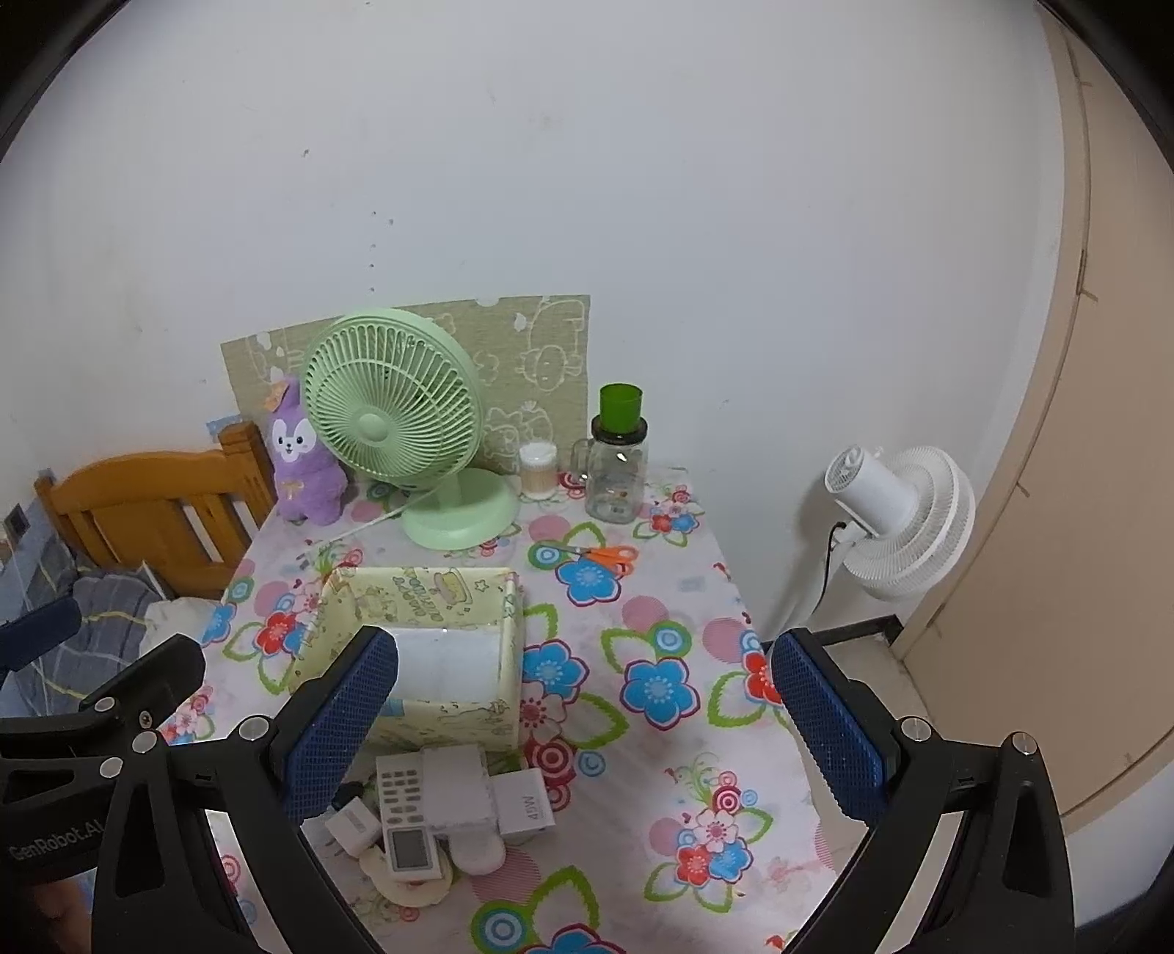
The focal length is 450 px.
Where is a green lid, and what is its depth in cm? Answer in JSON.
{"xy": [617, 398], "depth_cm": 52.9}
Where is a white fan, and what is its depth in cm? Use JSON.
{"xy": [910, 501], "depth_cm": 61.1}
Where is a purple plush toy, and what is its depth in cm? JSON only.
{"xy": [307, 475], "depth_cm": 57.6}
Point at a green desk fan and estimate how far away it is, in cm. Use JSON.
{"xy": [393, 398], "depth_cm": 40.1}
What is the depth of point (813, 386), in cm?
68.8
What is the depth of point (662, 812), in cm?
32.2
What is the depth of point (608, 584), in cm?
54.2
